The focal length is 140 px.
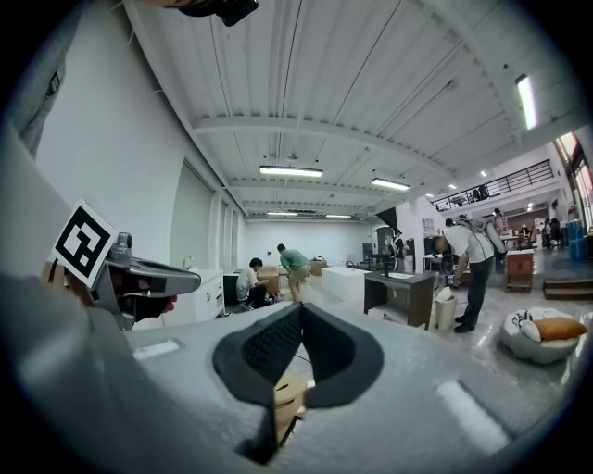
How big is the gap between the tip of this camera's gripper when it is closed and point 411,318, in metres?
1.765

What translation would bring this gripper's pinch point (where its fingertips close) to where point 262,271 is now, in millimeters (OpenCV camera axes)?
(-1066, 1121, 3759)

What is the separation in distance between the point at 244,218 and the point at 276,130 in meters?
3.744

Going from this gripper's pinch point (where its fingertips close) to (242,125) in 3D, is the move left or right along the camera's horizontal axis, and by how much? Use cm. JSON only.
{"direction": "left", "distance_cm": 76.0}

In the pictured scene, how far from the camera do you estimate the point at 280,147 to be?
2296 millimetres

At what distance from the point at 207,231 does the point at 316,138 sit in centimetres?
300.2

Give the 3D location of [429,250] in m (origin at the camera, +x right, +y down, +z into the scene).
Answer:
(4.041, 0.610, 3.435)

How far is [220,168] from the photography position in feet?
9.033

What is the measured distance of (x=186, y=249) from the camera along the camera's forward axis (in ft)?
6.763

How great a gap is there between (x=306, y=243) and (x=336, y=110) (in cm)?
413.3

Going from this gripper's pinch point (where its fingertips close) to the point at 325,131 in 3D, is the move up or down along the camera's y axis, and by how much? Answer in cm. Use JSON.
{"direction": "up", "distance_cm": 146.5}

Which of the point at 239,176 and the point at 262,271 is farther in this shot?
the point at 262,271

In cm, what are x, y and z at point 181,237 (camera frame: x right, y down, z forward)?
(-196.3, 10.8, 190.7)

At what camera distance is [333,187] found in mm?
3837

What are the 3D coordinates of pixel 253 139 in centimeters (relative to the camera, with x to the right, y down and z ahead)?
(-78.4, -154.4, 204.9)

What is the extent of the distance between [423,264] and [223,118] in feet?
19.771

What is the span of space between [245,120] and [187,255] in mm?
2350

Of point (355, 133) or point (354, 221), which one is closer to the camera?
point (355, 133)

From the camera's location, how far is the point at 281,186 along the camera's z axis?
11.498 ft

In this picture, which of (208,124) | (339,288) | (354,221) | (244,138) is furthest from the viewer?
(354,221)

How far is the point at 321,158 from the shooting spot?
8.726 feet

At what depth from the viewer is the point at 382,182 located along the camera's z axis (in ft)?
9.650

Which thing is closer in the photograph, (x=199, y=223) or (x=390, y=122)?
(x=390, y=122)

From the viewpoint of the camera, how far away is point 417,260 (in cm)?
369.0

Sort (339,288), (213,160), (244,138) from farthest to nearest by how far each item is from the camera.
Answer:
(339,288), (213,160), (244,138)

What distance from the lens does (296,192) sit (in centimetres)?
421.2

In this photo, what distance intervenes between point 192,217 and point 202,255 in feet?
2.954
